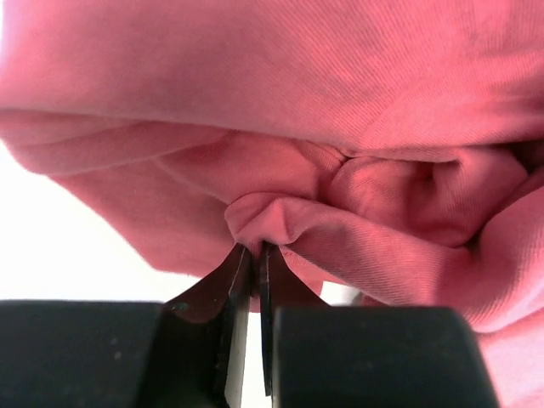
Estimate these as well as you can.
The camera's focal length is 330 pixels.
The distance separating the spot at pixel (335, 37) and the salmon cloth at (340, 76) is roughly 0.4 in.
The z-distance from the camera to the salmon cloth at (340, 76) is 3.6 in.
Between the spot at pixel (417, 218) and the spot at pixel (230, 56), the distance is 3.6 in.
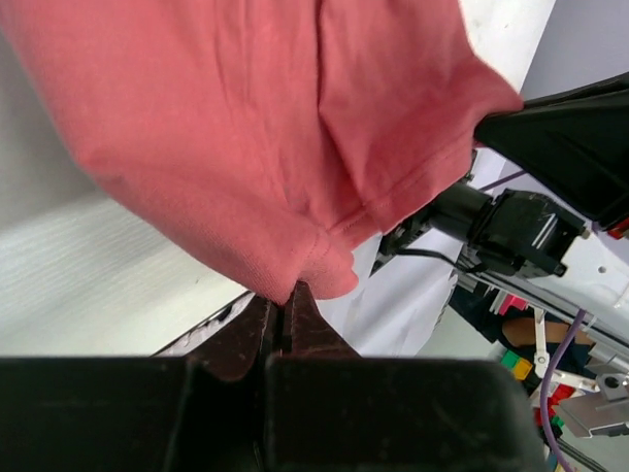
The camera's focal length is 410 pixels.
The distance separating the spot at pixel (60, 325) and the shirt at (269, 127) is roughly 5.4 in.
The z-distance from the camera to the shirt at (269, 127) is 8.2 in.
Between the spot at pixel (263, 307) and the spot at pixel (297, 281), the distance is 1.1 in.
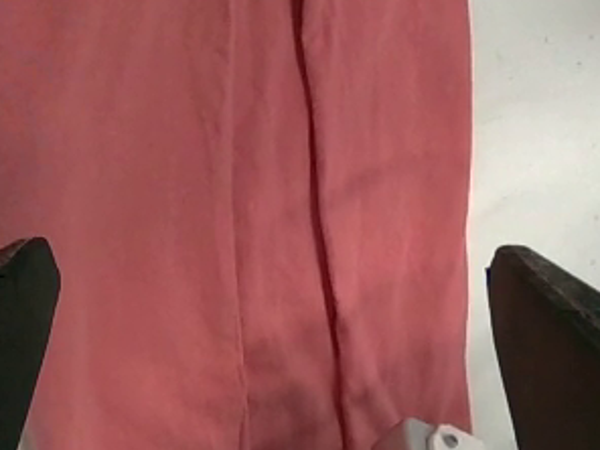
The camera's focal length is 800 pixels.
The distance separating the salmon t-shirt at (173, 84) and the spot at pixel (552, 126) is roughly 12.5 in.
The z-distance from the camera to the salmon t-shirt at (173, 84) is 11.5 in.
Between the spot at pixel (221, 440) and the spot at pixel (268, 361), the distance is 1.6 in.
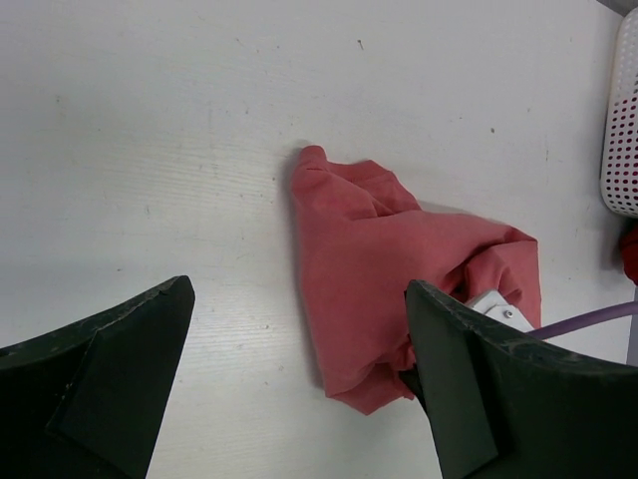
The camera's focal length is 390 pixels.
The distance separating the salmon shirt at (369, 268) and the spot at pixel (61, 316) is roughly 10.1 in.
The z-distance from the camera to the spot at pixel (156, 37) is 12.1 in.
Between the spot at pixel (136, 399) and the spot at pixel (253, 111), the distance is 11.4 in.
